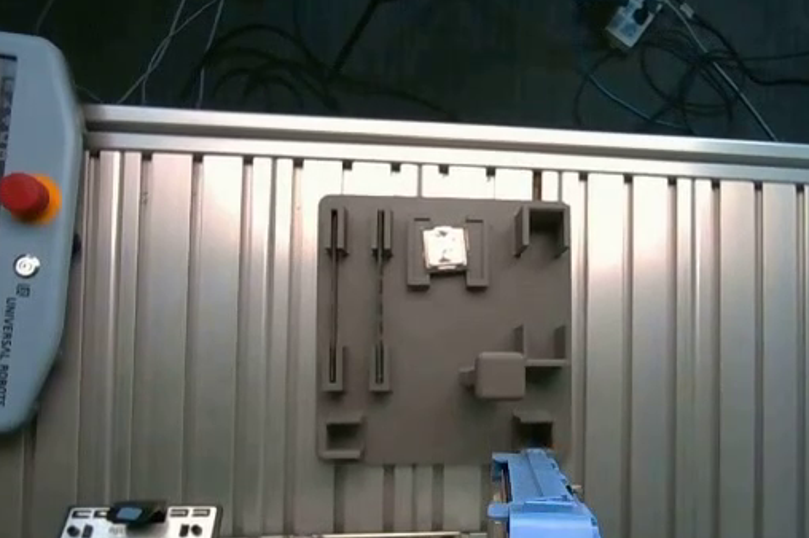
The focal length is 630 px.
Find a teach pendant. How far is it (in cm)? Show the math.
Pixel: (18, 230)
Edge pixels: (34, 37), (34, 409)
Size in the image = 409 - 37 = 372 px
True size ~ 27.9 cm
Depth = focal length * true size / size in the image = 630 * 27.9 / 372 = 47.2 cm
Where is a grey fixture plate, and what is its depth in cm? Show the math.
Pixel: (445, 328)
Edge pixels: (442, 199), (442, 465)
Size in the image = 465 - 199 = 266 px
True size ~ 21.9 cm
Depth = focal length * true size / size in the image = 630 * 21.9 / 266 = 51.9 cm
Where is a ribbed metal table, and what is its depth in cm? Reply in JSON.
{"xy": [750, 387], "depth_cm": 55.4}
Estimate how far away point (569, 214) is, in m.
0.505
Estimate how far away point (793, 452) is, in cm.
55.6
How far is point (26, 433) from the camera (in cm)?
48.9
